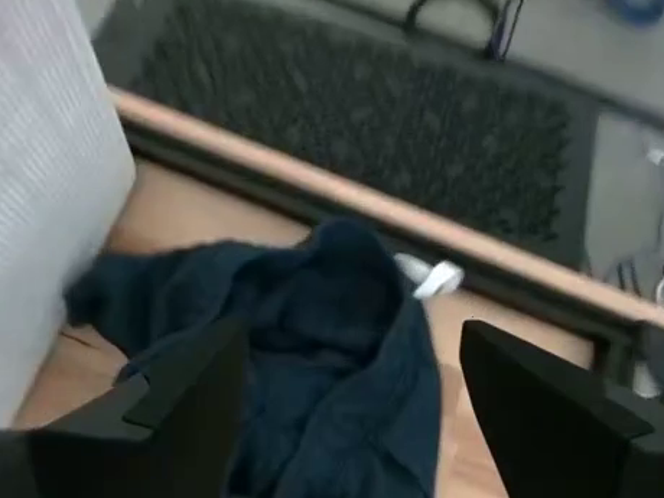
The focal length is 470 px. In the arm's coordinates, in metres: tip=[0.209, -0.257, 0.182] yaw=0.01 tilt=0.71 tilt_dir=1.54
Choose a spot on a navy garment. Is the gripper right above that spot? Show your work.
Navy garment: pixel (338, 440)
Spot straight below the gripper: (322, 389)
Gap right in the image ≈ 0.009 m
Gap up in the image ≈ -0.027 m
Image right, in the arm's axes = (cos(yaw), sin(yaw)) = (cos(0.01), sin(0.01)) = (1.000, 0.010)
Image up, in the arm's axes = (-sin(yaw), cos(yaw)) = (-0.010, 1.000)
Move = gap right × image right + gap up × image up = 0.009 × (1.000, 0.010) + (-0.027) × (-0.010, 1.000) = (0.009, -0.027) m
Target = tip + move = (0.209, -0.257) + (0.009, -0.027) = (0.218, -0.284) m
Distance to move = √(0.009² + (-0.027)²) = 0.028 m
Lined up (within 0.02 m)? 0.028 ≥ 0.02, so no
